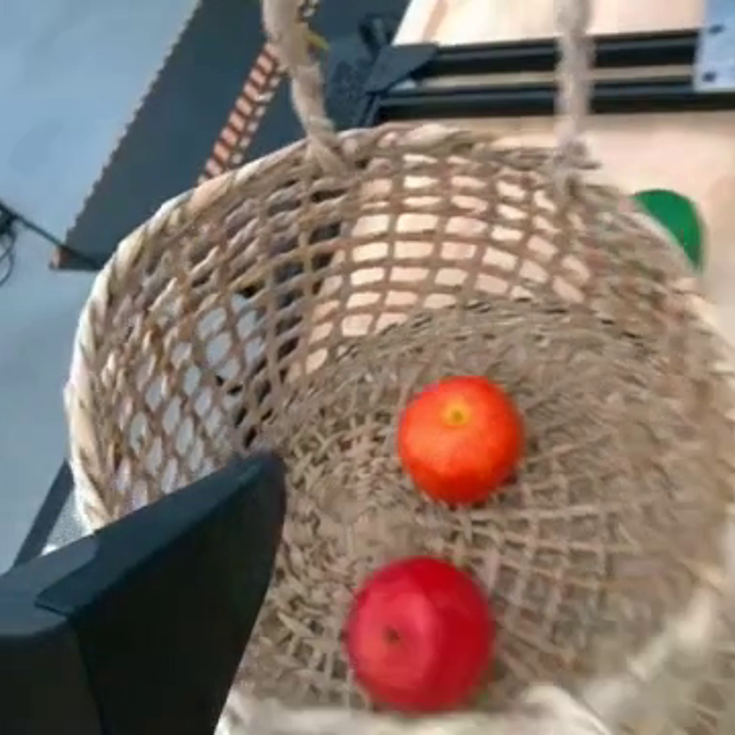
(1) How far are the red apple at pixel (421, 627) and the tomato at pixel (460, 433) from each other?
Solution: 10.6 cm
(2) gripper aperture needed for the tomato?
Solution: 7.3 cm
